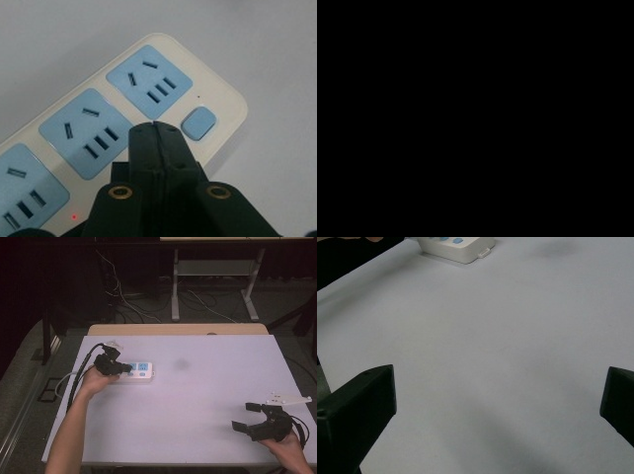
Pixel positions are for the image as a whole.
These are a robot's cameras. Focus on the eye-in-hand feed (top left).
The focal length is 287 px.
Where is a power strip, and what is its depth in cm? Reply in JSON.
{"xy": [63, 153], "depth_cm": 12.4}
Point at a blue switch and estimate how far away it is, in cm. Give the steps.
Pixel: (198, 123)
Endpoints: (189, 113), (208, 132)
Span in pixels = √((208 − 189)² + (132 − 113)²) = 27 px
Real span ≈ 1.3 cm
Distance from the camera = focal length × real span ÷ span in pixels = 287 × 1.3 ÷ 27 = 13.8 cm
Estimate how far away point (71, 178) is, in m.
0.12
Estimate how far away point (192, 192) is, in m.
0.08
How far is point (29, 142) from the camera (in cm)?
12.5
